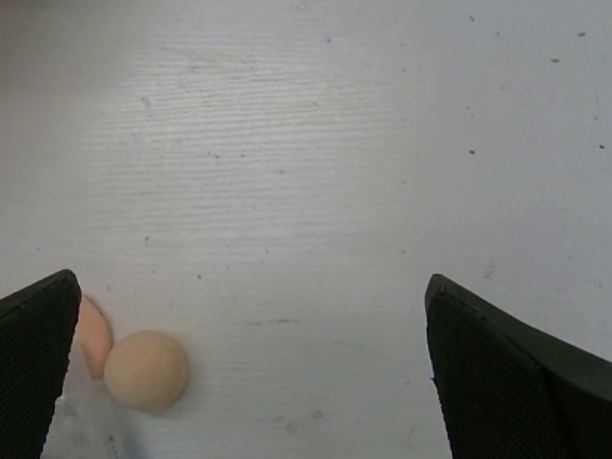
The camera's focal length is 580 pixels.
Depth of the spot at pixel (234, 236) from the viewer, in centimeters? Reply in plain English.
The distance between the lens and the spot at pixel (234, 236) is 32 cm.
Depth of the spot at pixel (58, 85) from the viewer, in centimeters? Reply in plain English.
The distance between the lens and the spot at pixel (58, 85) is 32 cm.
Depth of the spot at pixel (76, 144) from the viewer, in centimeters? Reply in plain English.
The distance between the lens and the spot at pixel (76, 144) is 32 cm.
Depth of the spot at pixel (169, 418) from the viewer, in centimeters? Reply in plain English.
The distance between the lens and the spot at pixel (169, 418) is 31 cm.
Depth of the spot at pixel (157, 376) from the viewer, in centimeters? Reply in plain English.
The distance between the lens and the spot at pixel (157, 376) is 27 cm.
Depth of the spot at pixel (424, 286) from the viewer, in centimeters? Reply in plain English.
The distance between the lens and the spot at pixel (424, 286) is 32 cm.
